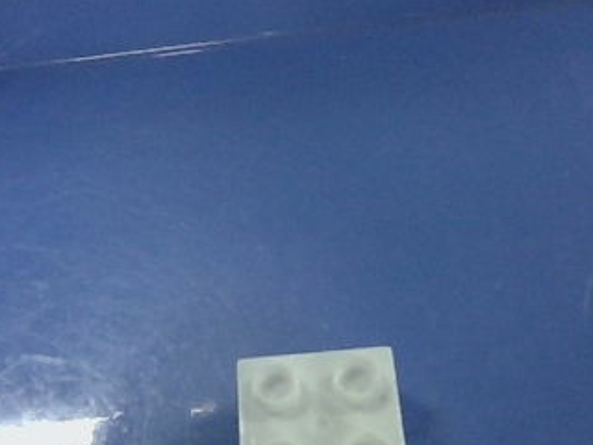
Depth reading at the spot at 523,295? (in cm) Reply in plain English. The estimated depth of the spot at 523,295 from the camera is 20.2 cm.
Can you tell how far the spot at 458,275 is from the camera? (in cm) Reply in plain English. The spot at 458,275 lies at roughly 20.6 cm from the camera.
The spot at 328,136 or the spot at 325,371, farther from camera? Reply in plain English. Ranking the spot at 328,136 and the spot at 325,371 by depth, the farther comes out as the spot at 328,136.
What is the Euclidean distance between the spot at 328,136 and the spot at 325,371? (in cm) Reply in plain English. A string stretched from the spot at 328,136 to the spot at 325,371 would measure 8.0 cm.
